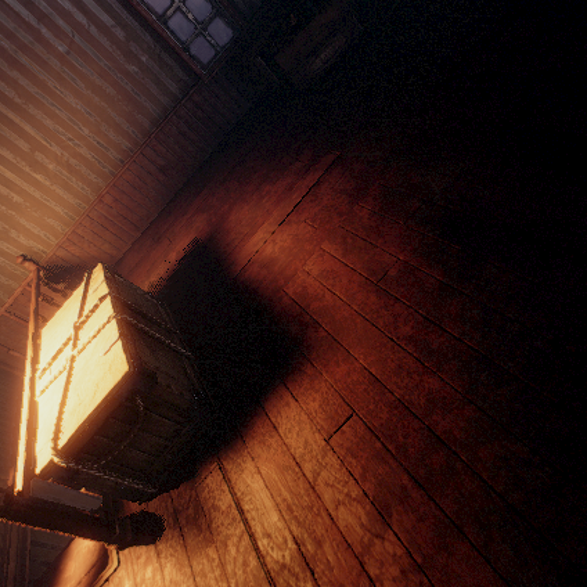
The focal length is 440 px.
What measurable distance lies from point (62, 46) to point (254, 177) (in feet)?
10.1

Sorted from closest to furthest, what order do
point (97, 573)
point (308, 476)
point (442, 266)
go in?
point (308, 476) < point (442, 266) < point (97, 573)

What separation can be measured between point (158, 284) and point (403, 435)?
3.93 metres

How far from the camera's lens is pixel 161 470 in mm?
3557

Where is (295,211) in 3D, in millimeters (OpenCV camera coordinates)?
(15, -843, 4450)

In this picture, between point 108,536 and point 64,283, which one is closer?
point 108,536

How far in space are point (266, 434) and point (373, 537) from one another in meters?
1.04

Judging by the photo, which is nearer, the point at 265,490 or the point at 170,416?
the point at 265,490

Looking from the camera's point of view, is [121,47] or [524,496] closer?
[524,496]

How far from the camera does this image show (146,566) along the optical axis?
3.23m

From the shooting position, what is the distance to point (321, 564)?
8.06ft

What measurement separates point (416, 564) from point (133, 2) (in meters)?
6.71

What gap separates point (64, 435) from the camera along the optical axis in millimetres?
3093

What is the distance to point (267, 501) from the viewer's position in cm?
287

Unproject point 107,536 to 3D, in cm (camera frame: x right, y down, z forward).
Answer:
(-139, 180, 337)

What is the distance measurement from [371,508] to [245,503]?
932mm

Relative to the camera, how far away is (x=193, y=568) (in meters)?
2.97

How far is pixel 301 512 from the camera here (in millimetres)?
2688

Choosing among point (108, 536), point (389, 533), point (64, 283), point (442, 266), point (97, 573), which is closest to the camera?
point (389, 533)

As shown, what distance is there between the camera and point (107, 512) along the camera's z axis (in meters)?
3.79

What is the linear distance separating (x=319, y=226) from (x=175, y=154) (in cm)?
369

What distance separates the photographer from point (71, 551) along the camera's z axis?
3.98 meters

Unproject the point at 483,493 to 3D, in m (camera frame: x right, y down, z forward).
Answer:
(0.88, 0.92, 2.15)
